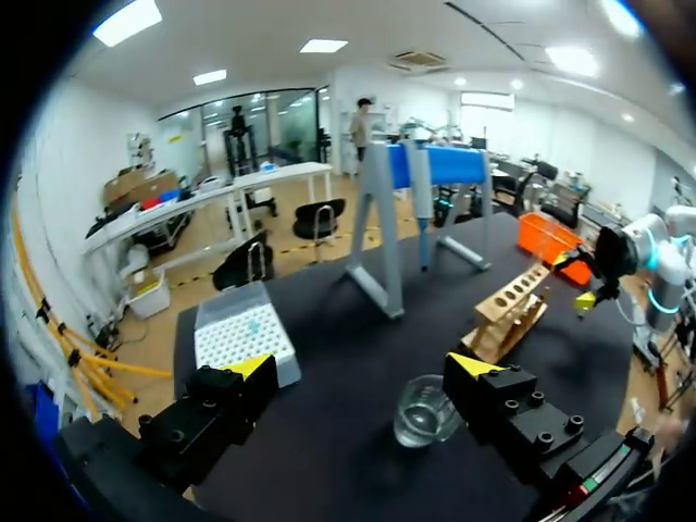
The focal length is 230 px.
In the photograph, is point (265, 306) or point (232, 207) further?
point (232, 207)

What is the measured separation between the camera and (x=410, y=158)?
0.296m

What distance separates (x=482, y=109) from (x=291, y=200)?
533.3cm

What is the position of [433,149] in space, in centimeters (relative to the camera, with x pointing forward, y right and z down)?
(32.9, 12.2, -20.3)

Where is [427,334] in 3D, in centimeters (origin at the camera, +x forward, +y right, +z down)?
(35.6, 11.1, 10.1)

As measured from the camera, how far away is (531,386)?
60 mm

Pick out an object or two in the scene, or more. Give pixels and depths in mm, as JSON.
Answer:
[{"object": "tip box", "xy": [241, 338], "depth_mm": 263}]

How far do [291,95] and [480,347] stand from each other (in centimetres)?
620.6

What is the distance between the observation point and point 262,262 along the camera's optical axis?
118.7 cm

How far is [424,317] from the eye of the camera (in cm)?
38.7

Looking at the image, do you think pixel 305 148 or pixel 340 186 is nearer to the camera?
pixel 340 186

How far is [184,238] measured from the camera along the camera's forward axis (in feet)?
8.096

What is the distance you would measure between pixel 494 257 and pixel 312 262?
5.263ft

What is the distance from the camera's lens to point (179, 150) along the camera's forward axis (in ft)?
11.828

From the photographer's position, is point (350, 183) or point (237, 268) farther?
point (350, 183)

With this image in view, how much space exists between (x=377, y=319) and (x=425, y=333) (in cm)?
8.4

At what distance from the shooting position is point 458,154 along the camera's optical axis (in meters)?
0.359

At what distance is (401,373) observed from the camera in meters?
0.299
